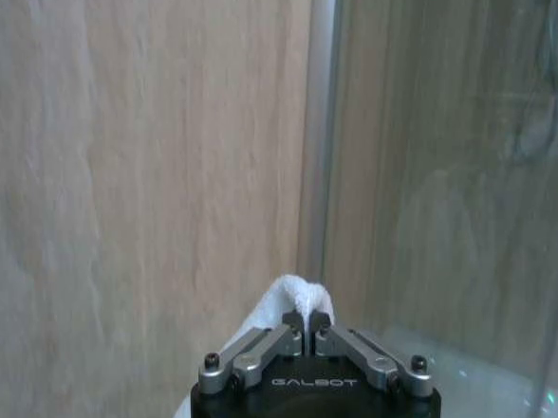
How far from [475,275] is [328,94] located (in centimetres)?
30.9

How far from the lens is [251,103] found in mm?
394

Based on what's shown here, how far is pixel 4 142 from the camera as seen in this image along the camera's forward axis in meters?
0.213

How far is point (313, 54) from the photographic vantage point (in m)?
0.493

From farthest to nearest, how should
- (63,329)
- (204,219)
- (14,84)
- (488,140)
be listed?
(488,140), (204,219), (63,329), (14,84)

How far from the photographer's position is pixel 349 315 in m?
0.554

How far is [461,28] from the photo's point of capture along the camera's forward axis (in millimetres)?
430

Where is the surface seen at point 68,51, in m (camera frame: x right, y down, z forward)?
(-0.156, -0.088, 0.236)

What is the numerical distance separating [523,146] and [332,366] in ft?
1.384

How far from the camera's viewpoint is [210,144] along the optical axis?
13.80 inches

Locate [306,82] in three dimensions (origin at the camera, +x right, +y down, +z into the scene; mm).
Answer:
(44, -148, 484)

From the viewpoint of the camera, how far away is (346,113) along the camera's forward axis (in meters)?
0.524

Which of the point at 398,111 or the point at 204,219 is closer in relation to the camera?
the point at 204,219

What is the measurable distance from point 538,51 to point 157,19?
455 mm

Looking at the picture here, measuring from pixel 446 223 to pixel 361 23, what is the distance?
275mm

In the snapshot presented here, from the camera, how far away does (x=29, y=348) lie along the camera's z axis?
239 mm

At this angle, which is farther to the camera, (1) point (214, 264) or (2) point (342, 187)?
(2) point (342, 187)

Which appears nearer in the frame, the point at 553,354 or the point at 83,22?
the point at 83,22

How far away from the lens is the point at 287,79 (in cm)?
44.5

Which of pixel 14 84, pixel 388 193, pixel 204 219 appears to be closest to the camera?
pixel 14 84

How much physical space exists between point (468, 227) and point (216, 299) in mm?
368

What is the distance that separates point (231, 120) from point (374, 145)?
25.5 cm

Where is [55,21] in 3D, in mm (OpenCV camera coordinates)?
(-159, -101, 227)
